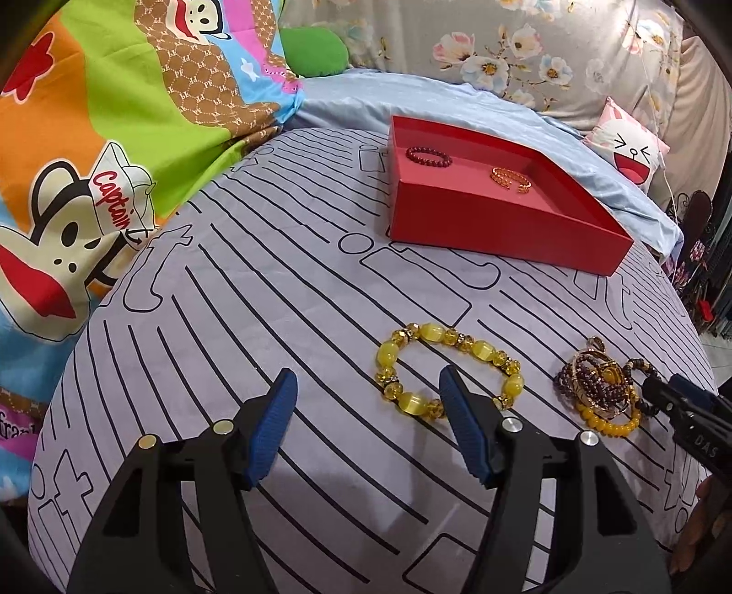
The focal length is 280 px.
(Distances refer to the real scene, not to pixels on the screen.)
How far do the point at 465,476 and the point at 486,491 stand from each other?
0.014 meters

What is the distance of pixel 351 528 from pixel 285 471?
0.037 meters

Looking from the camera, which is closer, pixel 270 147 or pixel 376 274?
pixel 376 274

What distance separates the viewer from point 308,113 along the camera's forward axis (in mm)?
462

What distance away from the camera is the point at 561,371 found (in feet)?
0.445

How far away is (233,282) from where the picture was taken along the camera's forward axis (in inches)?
6.53

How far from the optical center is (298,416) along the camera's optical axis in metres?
0.118

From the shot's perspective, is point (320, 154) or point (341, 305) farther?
point (320, 154)

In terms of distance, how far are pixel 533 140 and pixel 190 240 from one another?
0.662 m

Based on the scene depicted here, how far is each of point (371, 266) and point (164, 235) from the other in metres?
0.178

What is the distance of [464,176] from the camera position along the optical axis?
0.315 m

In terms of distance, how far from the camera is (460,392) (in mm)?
94

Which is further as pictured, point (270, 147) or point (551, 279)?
point (270, 147)

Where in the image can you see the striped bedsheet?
(284,293)

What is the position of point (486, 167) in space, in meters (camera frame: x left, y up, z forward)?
(-0.174, 0.188, 0.352)

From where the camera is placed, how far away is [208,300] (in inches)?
6.06

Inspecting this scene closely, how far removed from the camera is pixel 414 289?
6.95 inches

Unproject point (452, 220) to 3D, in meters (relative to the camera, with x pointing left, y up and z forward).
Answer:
(-0.060, 0.054, 0.186)
